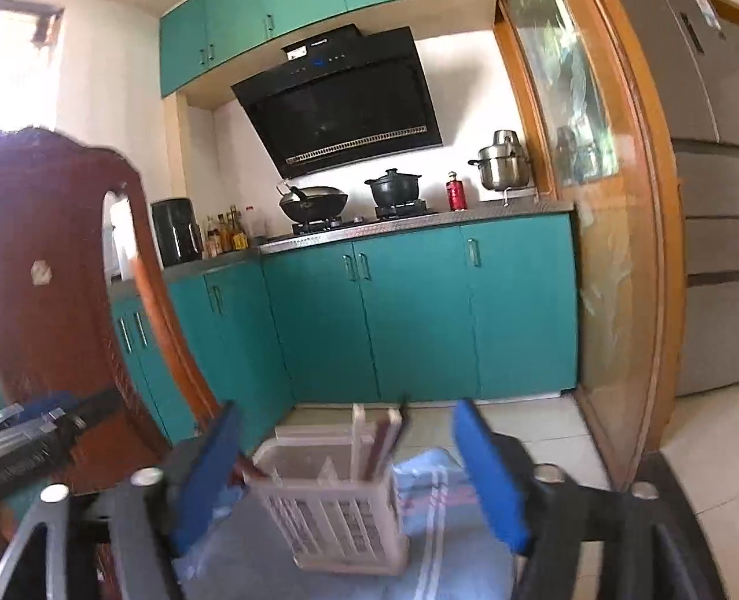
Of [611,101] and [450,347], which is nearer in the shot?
[611,101]

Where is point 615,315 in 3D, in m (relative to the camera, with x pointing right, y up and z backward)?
(0.740, -0.039, -0.877)

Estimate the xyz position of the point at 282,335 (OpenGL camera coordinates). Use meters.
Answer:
(-0.379, -0.152, -1.503)

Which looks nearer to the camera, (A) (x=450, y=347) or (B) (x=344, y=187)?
(A) (x=450, y=347)

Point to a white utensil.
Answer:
(357, 433)

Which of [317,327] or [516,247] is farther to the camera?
[317,327]

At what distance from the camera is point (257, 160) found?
186.0 cm

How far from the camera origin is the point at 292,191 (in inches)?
55.42

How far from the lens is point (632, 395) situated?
2.446 ft

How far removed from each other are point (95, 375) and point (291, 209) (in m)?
1.35

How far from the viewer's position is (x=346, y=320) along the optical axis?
4.669 ft

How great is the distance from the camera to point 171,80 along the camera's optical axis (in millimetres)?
1438

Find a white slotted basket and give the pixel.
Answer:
(341,508)

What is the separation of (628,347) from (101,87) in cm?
228.0

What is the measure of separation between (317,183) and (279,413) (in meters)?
1.18

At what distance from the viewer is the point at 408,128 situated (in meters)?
1.57

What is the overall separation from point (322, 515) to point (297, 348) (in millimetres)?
1224

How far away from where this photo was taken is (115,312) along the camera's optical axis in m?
0.78

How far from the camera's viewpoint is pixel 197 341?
105.6 cm
